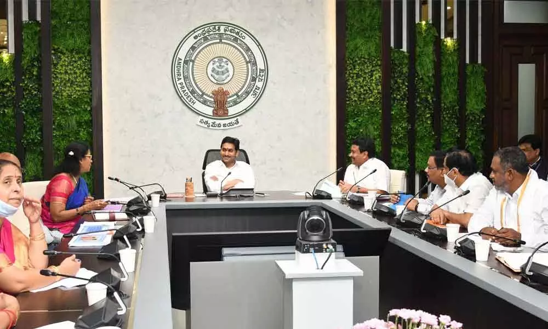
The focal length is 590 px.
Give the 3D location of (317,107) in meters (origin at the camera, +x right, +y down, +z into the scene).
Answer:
(0.49, -0.65, 6.68)

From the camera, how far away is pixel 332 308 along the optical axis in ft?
7.44

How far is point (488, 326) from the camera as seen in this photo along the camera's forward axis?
2.12m

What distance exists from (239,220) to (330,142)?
2518mm

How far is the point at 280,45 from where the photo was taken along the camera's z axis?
21.7 feet

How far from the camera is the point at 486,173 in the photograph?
692 cm

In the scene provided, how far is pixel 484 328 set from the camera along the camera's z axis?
2152 millimetres

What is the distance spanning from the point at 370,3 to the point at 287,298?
197 inches

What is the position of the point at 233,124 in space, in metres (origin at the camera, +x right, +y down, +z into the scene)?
(-0.45, -0.44, 6.58)

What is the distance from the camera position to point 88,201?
171 inches

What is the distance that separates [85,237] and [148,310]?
4.40ft

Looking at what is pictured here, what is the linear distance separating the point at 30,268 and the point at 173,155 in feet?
14.2

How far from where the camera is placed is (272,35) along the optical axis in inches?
259

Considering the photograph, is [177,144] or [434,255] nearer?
[434,255]

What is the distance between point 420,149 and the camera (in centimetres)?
678

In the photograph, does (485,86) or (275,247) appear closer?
(275,247)

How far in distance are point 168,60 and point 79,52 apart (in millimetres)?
924

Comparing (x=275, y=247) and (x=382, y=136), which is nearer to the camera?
(x=275, y=247)

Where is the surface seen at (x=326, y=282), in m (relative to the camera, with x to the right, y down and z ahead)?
(0.20, 0.45, 2.27)

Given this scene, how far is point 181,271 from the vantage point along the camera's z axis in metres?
2.80

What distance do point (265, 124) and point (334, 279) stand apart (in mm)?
4470
